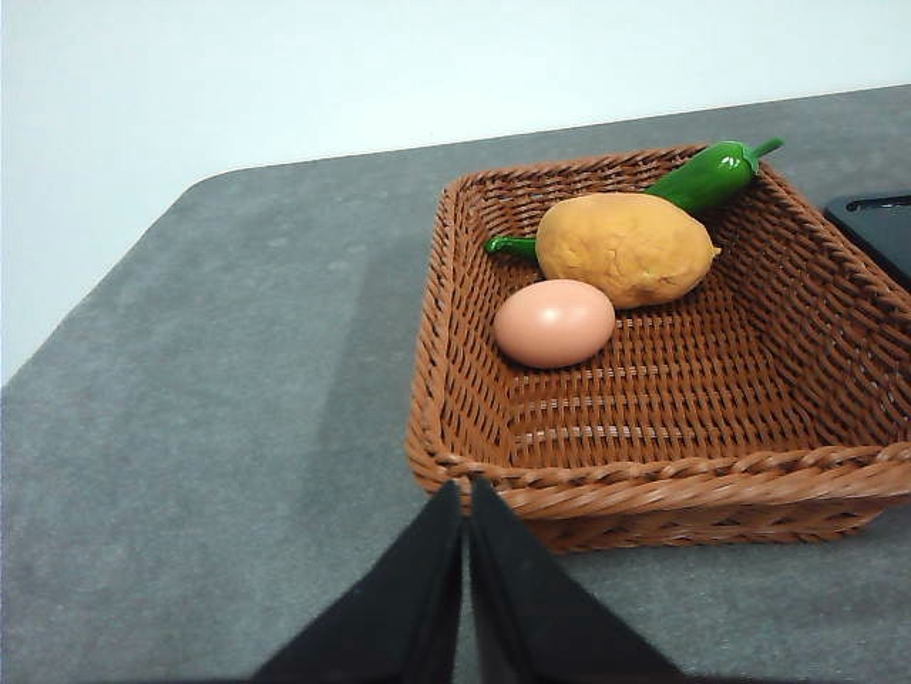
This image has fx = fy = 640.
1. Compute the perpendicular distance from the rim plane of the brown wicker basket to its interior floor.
2.1 in
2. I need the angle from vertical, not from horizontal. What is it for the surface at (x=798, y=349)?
23 deg
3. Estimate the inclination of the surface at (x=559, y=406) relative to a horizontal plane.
1 deg
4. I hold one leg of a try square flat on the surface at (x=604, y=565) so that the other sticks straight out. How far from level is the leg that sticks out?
90 deg
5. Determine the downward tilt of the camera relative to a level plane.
33 deg
